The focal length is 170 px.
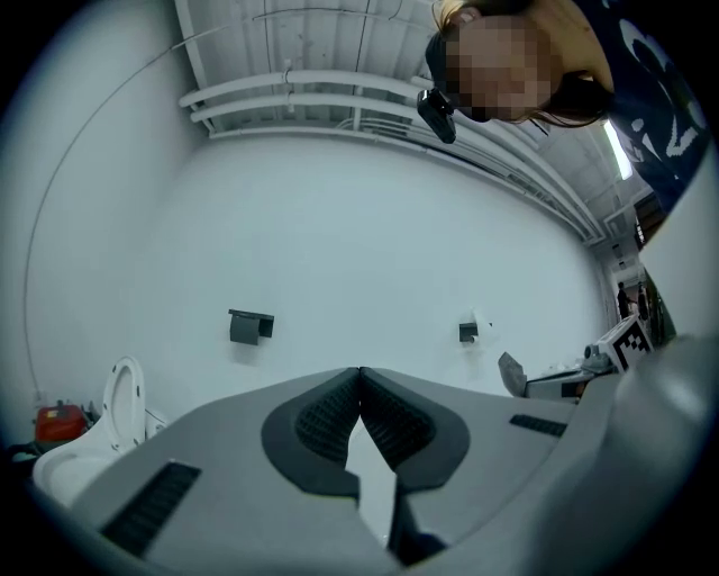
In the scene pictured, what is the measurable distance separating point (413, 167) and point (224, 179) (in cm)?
155.7

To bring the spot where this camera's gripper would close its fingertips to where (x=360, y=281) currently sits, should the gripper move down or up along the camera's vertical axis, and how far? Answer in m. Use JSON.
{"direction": "up", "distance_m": 0.075}

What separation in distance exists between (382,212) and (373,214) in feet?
0.223

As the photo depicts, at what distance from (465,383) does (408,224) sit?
1050mm

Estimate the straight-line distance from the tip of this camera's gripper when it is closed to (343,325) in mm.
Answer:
725

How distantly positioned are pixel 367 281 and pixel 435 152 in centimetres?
143.8

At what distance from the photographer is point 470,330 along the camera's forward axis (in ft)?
2.751

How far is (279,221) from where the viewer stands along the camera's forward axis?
92.2 centimetres

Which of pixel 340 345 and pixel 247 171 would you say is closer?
pixel 340 345

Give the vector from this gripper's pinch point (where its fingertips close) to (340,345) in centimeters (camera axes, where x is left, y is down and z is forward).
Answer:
(9.7, 23.6, 67.7)

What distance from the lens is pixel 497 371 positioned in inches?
34.13

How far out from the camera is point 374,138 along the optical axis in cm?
121.7

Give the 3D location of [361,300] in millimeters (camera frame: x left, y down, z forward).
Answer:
(-9, 77, 863)

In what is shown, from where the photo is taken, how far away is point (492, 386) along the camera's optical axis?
0.835 m

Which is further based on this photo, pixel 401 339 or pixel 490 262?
pixel 490 262

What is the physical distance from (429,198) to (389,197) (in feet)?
1.131

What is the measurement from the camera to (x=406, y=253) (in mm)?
986

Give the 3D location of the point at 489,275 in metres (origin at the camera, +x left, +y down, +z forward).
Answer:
(-0.947, -0.079, 1.059)

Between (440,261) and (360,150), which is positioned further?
(360,150)

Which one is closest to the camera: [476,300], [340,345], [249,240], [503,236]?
[340,345]

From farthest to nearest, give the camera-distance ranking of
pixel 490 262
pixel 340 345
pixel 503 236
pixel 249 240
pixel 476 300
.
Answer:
pixel 503 236
pixel 490 262
pixel 476 300
pixel 249 240
pixel 340 345

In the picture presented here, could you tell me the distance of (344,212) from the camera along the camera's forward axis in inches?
39.59

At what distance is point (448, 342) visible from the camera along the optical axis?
87.3 cm

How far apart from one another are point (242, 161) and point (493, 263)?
2.162 m

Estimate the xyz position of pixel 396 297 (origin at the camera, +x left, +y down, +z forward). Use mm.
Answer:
(-197, 63, 898)

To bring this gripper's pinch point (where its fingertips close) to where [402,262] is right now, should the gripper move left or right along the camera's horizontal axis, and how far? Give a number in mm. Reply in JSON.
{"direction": "right", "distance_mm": 245}

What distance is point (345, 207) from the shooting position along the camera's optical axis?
3.342 feet
